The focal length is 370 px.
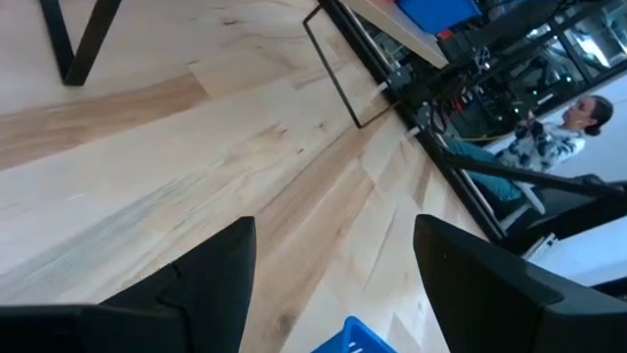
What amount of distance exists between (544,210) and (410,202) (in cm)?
39.0

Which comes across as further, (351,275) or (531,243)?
(531,243)

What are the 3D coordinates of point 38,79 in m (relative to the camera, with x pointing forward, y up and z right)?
(0.211, 0.057, -0.163)

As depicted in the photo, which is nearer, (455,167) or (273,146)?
(273,146)

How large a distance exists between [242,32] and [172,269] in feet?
1.342

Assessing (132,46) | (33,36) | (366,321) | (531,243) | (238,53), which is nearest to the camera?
(33,36)

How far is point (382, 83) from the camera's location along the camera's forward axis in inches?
29.37

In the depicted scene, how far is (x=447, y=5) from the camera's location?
419 mm

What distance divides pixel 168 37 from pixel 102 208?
7.21 inches

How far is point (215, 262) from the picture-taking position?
0.245ft

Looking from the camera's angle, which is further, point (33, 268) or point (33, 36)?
point (33, 36)

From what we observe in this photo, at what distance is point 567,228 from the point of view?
741mm

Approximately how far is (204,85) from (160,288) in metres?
0.291

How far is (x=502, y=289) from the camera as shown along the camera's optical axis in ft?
0.222

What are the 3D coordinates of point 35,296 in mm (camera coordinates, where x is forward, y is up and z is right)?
(163, -54, -126)

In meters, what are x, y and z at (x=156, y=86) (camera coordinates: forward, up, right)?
(0.282, 0.070, -0.122)

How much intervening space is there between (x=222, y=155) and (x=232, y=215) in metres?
0.053

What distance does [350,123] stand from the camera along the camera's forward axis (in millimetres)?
544

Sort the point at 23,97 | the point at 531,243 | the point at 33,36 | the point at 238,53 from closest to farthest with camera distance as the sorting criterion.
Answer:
the point at 23,97, the point at 33,36, the point at 238,53, the point at 531,243

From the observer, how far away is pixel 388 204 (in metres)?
0.504

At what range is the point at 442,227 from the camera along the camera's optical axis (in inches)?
3.77

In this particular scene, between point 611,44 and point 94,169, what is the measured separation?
4190 millimetres

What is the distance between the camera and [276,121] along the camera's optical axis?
391 mm
